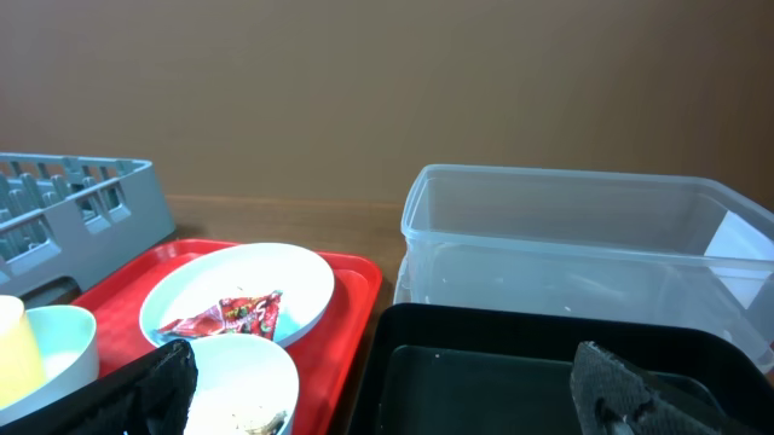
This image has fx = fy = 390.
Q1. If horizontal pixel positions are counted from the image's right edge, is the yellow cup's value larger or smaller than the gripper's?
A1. larger

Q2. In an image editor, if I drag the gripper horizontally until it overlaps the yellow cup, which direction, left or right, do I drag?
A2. left

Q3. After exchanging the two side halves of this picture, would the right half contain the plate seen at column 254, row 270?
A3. yes

